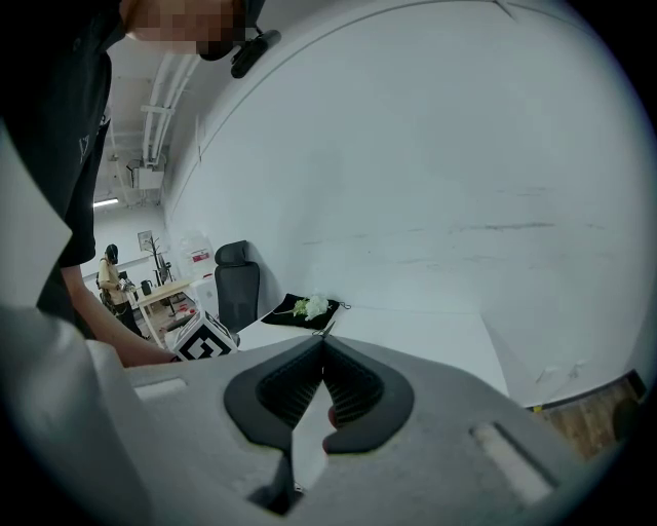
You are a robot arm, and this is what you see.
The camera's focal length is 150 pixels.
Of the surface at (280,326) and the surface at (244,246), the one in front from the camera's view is the surface at (280,326).
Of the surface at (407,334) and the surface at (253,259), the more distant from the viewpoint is the surface at (253,259).
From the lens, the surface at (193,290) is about 129 cm away.
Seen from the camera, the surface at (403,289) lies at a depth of 55 cm.
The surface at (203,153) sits 113 cm from the camera.
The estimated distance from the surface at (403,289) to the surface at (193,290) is 182 cm.
